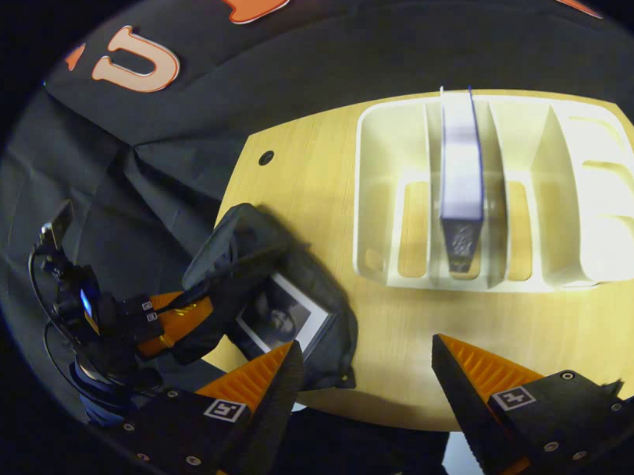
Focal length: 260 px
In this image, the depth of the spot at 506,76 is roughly 28.3 cm.
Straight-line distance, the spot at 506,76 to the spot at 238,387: 62.1 cm.
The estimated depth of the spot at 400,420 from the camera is 28.1 cm.
